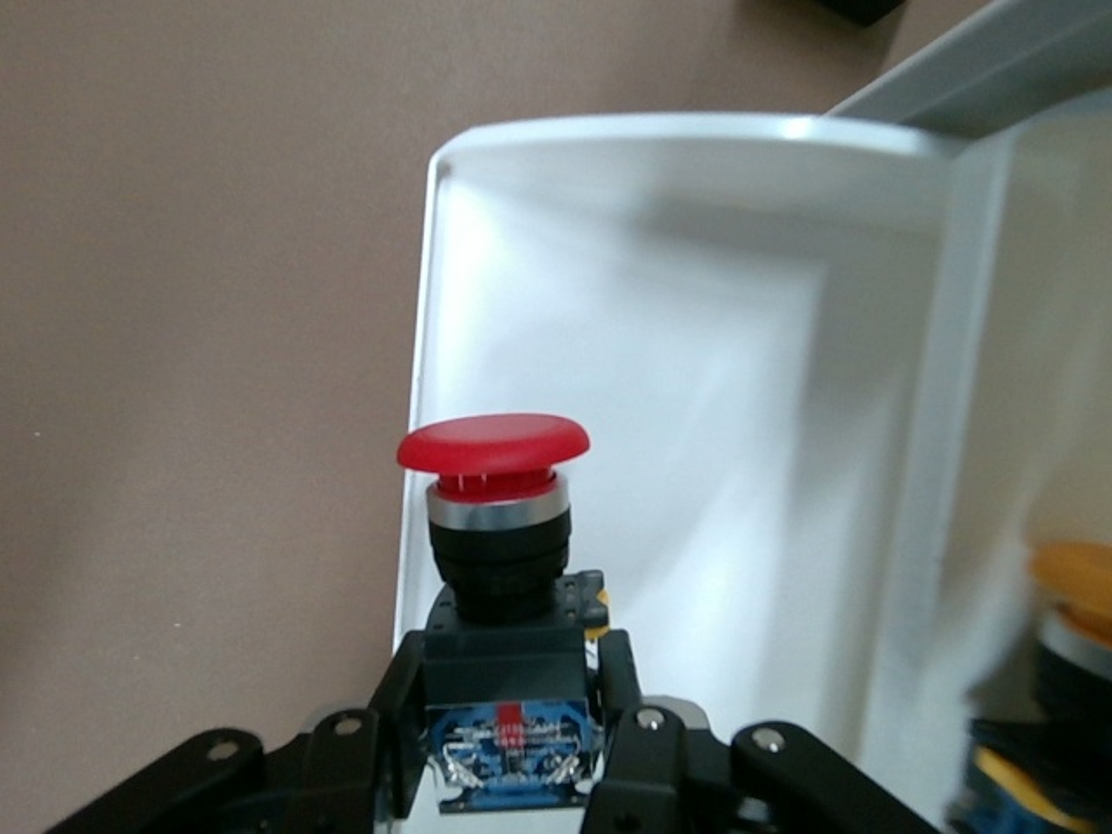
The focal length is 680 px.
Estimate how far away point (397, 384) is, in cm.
32.6
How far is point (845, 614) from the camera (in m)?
0.218
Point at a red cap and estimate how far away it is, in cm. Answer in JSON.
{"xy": [492, 456], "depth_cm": 13.0}
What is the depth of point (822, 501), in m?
0.213
